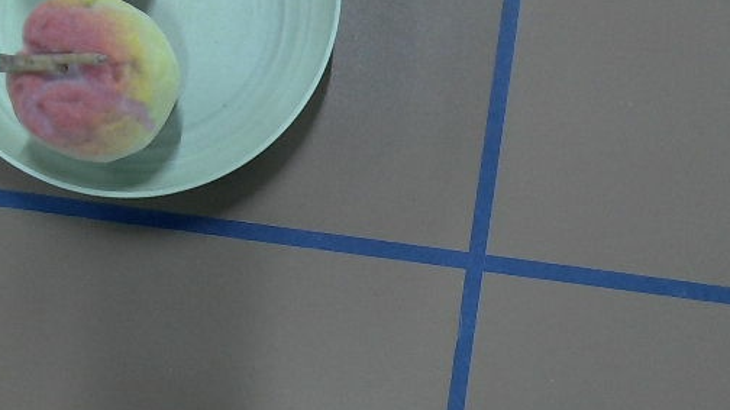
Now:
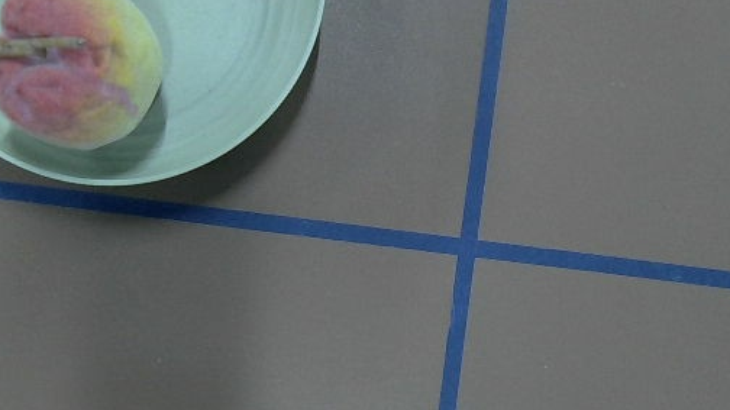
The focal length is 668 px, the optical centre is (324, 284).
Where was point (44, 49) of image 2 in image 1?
[65, 65]
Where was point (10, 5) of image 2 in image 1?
[33, 21]
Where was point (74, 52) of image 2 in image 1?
[95, 68]
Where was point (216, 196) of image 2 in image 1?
[229, 208]
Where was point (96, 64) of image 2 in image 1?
[115, 80]
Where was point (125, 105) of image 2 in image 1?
[142, 119]
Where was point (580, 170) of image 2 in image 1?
[587, 186]
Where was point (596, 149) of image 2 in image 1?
[603, 166]
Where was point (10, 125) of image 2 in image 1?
[30, 138]
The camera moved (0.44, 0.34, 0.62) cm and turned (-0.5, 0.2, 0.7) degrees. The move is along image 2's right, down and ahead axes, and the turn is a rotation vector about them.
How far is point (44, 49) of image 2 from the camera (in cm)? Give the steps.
In image 1: (65, 65)
Lens distortion: small
With the camera's turn undone = (65, 65) rotated by (0.5, -0.2, -0.7) degrees = (59, 61)
Disparity in x = 59 - 44 = 15 px
Pixels from centre = 59 - 324 = -265 px
Depth = (focal length * move right - pixels from centre * move ahead) / disparity = (668 * 0.44 - (-265) * 0.62) / 15 = (293.92 - (-164.3)) / 15 = 458.22 / 15 = 30.5 cm
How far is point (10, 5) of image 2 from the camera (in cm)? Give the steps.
In image 1: (33, 21)
Lens distortion: small
With the camera's turn undone = (33, 21) rotated by (0.5, -0.2, -0.7) degrees = (26, 17)
Disparity in x = 26 - 10 = 16 px
Pixels from centre = 26 - 324 = -298 px
Depth = (focal length * move right - pixels from centre * move ahead) / disparity = (668 * 0.44 - (-298) * 0.62) / 16 = (293.92 - (-184.76)) / 16 = 478.68 / 16 = 29.9 cm
